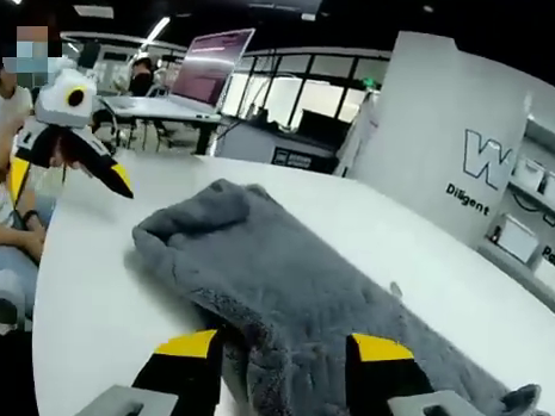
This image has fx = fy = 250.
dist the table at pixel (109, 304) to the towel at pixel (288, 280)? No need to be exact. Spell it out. nineteen centimetres
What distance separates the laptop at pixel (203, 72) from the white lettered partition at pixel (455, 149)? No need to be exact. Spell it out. two hundred fifty-seven centimetres
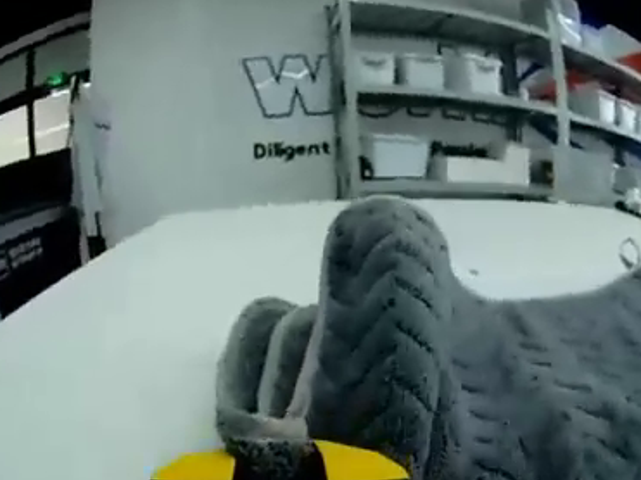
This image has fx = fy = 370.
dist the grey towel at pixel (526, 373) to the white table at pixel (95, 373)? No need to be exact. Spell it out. twenty-four centimetres
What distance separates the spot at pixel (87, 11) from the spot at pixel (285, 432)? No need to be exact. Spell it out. three hundred ninety centimetres
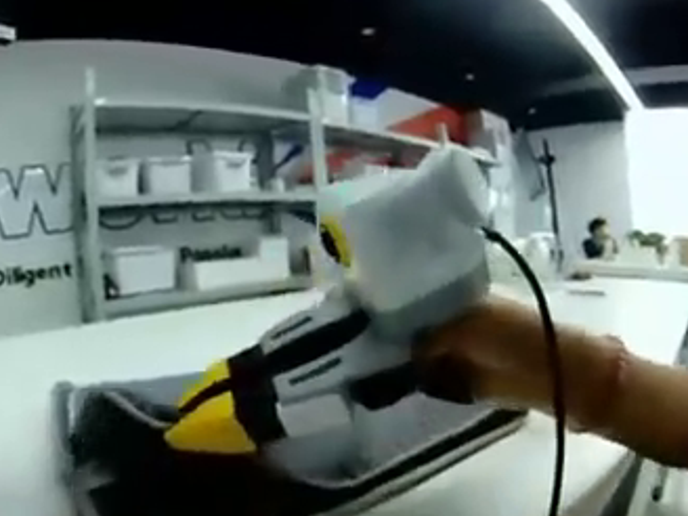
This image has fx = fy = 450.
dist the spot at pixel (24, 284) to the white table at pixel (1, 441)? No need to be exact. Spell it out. two hundred fifty centimetres
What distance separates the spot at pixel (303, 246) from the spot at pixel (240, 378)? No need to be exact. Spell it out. three hundred fourteen centimetres
